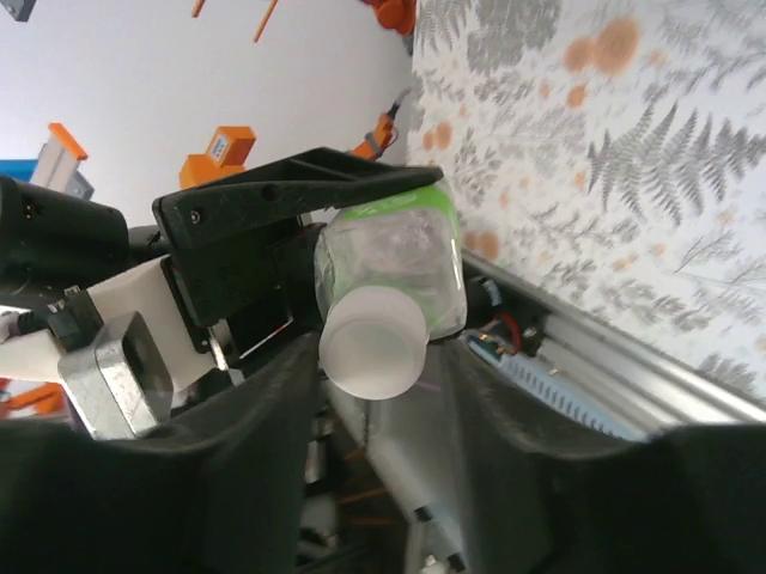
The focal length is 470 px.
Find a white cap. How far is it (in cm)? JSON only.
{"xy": [371, 347], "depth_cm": 13.5}
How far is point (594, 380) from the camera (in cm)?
49.5
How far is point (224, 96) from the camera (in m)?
0.682
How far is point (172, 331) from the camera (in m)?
0.214
